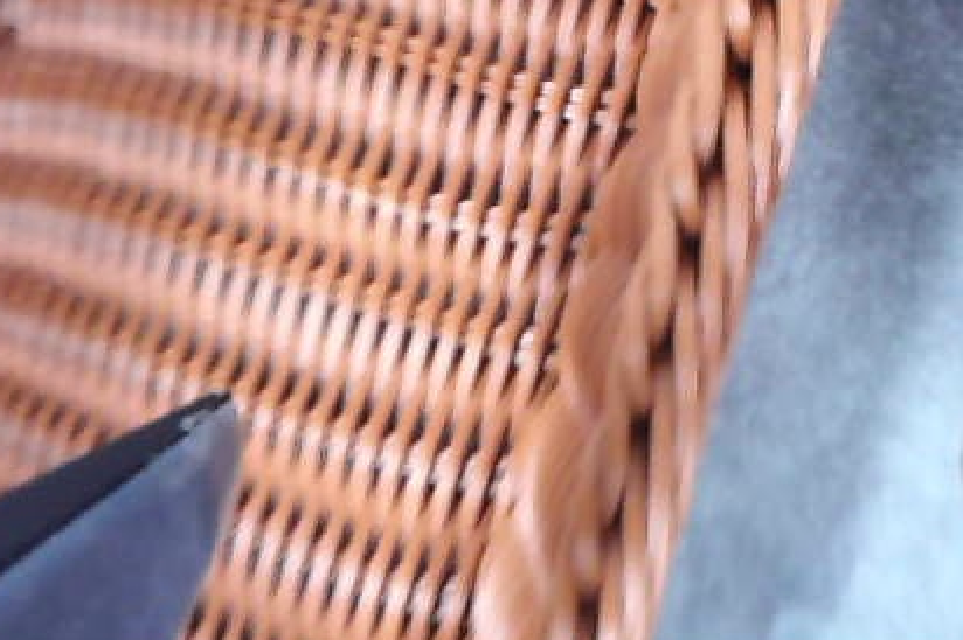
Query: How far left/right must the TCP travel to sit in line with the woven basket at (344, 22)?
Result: Left by 52 millimetres.
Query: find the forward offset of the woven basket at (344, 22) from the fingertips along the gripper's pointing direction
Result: 82 millimetres.
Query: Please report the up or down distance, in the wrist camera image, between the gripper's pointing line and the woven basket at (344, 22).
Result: Up by 35 millimetres.
